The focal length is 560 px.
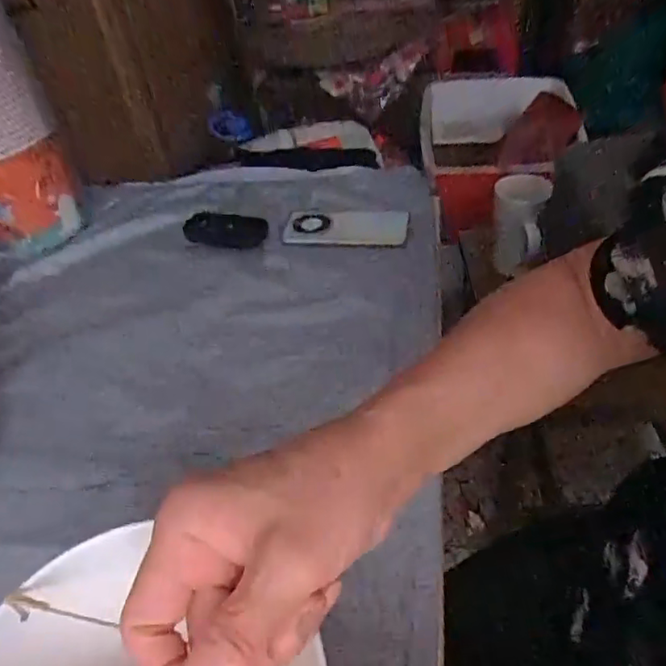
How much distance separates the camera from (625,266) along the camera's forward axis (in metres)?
0.30

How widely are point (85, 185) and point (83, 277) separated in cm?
16.2

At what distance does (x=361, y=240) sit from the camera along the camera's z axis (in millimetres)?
730

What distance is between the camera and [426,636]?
37.0 centimetres

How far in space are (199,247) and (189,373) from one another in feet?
0.71

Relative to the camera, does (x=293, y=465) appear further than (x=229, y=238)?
No

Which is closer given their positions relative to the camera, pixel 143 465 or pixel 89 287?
pixel 143 465

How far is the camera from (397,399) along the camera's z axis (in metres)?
0.25

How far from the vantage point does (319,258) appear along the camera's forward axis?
27.77 inches

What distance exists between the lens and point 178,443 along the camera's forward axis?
499 mm

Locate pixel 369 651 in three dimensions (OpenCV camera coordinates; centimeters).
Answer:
(2.4, 20.8, 36.6)

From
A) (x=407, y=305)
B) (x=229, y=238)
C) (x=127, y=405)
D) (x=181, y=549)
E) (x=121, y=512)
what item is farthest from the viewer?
(x=229, y=238)

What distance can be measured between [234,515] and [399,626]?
0.22 metres

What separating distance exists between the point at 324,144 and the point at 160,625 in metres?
1.21

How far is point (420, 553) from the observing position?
0.40m

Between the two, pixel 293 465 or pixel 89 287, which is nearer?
pixel 293 465

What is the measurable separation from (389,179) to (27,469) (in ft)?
1.98

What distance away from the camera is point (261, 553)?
0.20m

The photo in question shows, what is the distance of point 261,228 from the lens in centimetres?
74.2

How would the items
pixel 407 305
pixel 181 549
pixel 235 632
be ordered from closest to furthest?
1. pixel 235 632
2. pixel 181 549
3. pixel 407 305

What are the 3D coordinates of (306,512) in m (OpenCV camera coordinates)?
(-0.010, 0.065, 0.205)

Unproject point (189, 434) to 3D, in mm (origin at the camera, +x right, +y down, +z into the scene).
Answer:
(-130, 92, 505)

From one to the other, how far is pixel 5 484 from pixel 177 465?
0.15m
